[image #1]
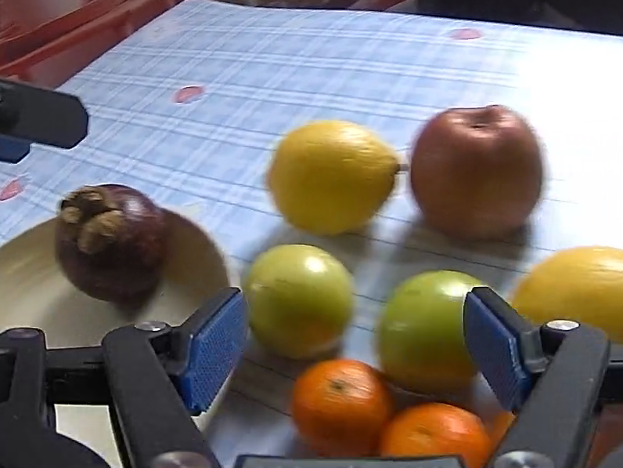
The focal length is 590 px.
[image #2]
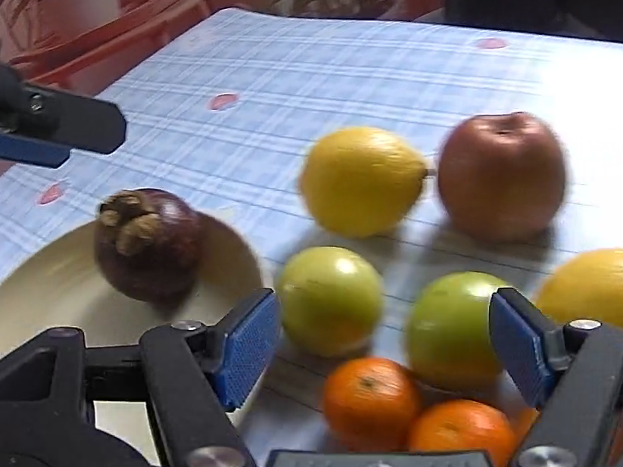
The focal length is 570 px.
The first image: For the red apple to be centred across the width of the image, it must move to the left.
